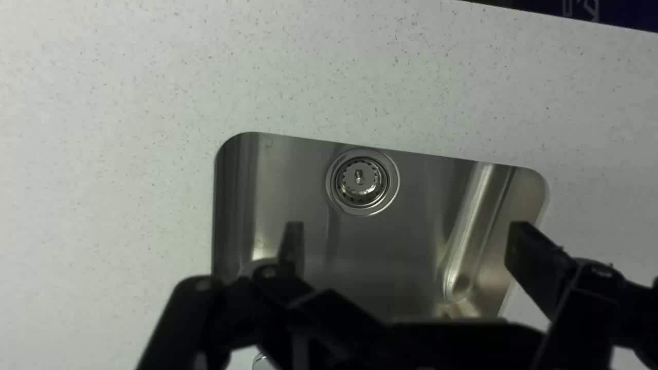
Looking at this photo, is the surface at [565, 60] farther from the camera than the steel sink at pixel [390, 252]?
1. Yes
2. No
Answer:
2. No
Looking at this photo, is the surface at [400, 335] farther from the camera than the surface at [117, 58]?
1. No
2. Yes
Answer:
1. No
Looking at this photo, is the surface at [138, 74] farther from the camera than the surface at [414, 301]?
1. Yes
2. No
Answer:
2. No
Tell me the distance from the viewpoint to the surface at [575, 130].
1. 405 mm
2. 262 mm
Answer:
1. 405 mm
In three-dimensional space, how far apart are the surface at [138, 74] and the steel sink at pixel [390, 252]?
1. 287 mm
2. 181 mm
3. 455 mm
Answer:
3. 455 mm
